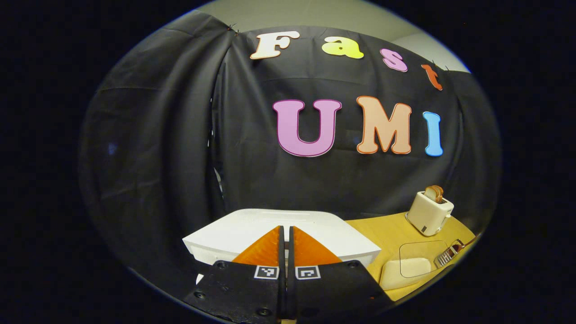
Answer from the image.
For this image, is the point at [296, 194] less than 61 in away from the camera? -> yes
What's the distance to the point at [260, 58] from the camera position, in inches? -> around 21.9 in
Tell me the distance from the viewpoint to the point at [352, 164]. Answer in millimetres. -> around 596 mm
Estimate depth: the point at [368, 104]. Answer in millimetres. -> around 505 mm
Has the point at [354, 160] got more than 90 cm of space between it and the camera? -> no
